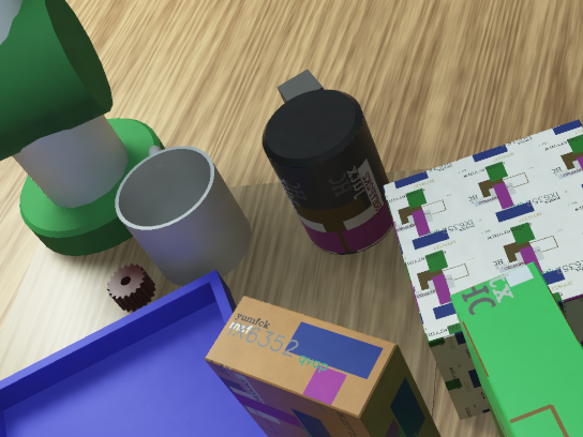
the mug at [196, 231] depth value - 0.640 m
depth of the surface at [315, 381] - 0.389 m
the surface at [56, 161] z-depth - 0.698 m
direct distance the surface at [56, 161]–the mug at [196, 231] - 0.145 m
